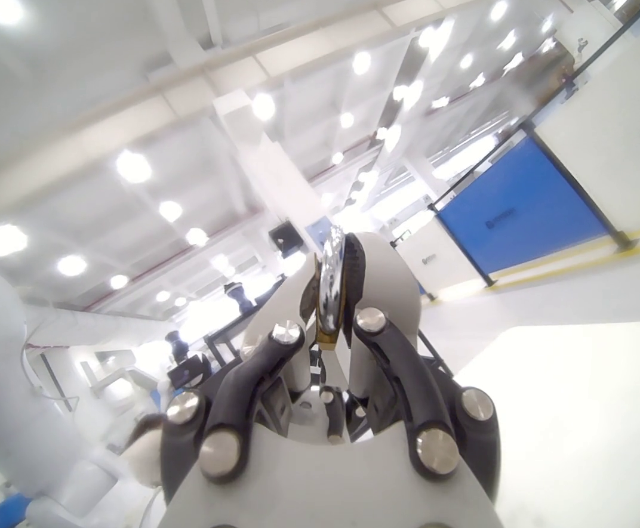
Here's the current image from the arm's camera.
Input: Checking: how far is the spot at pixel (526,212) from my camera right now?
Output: ~2.2 m
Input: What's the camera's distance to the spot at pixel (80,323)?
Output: ~5.1 m
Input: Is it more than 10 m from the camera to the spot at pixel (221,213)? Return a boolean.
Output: false
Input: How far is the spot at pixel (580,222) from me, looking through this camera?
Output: ~1.9 m
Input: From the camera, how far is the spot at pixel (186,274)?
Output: ~6.2 m
